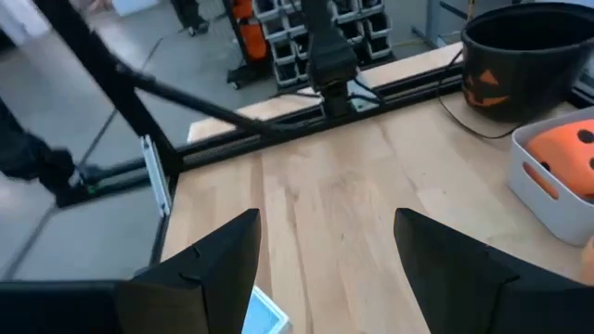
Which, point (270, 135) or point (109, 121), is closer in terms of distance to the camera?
point (270, 135)

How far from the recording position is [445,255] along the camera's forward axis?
7.4 cm

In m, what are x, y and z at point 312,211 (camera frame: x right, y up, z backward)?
(0.022, -0.067, -0.474)

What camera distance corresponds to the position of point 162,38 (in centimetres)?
416.9

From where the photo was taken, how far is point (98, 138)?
261.7 cm

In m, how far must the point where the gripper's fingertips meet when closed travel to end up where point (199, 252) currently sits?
0.052

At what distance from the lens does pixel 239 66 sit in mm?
2657

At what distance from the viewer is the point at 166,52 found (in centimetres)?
385.9

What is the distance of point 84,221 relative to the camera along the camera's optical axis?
191.4 cm

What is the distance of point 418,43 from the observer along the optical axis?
2451mm

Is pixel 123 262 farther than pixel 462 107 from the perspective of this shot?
Yes

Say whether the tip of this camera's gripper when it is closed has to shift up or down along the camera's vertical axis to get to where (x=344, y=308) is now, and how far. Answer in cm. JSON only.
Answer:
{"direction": "down", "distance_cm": 14.9}

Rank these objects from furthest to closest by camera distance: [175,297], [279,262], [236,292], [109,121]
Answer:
[109,121] → [279,262] → [236,292] → [175,297]

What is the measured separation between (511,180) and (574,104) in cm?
21.0

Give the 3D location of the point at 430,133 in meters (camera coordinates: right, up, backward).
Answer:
(0.233, 0.063, -0.527)

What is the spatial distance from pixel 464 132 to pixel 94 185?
75.0 centimetres

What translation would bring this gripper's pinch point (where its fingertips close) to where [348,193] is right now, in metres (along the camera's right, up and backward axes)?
(0.069, -0.021, -0.371)

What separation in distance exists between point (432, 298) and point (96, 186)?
2.433 feet

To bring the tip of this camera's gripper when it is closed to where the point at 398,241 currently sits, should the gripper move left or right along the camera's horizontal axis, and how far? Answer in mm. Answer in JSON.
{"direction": "right", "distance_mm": 24}

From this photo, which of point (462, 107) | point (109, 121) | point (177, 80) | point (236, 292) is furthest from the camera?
point (177, 80)

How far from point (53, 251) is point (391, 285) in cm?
216.7

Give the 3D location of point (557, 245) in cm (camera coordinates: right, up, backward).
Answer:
(30.2, -9.0, -34.5)

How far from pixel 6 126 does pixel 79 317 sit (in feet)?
2.436

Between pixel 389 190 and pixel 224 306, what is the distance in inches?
16.71

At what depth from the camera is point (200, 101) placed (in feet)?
1.760

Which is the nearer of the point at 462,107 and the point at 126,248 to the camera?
the point at 462,107

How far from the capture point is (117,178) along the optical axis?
0.652 meters
